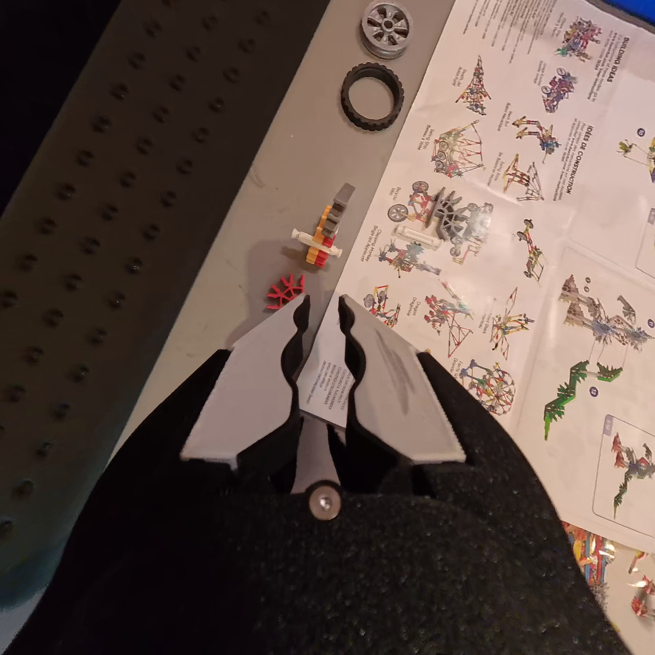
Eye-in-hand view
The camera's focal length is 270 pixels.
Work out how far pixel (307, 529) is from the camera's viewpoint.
4.8 cm
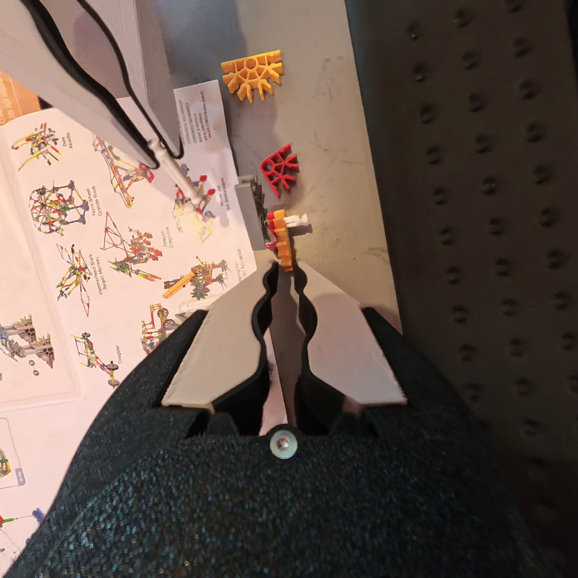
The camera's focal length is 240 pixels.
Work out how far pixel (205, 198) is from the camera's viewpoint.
16.1 cm
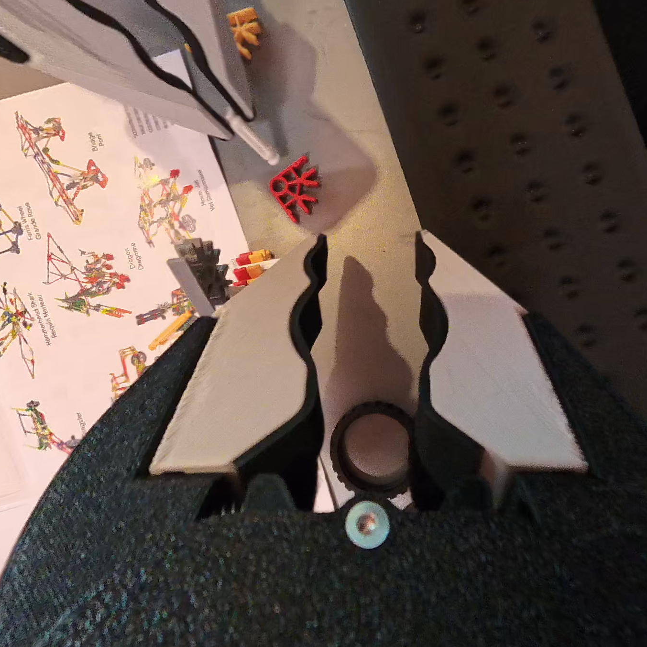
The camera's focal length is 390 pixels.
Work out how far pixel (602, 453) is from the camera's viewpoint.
6.1 cm
